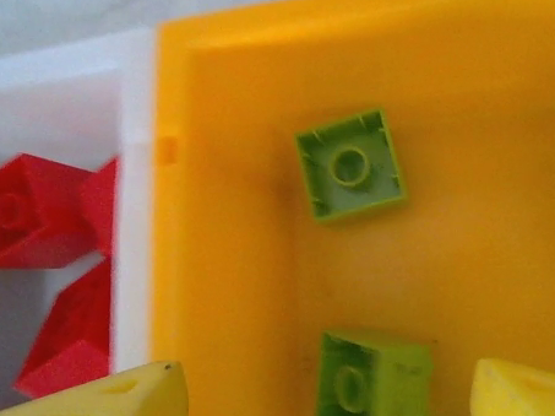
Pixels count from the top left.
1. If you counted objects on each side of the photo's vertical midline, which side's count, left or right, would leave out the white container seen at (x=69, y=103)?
right
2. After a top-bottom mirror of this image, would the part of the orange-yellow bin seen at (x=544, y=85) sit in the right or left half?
right
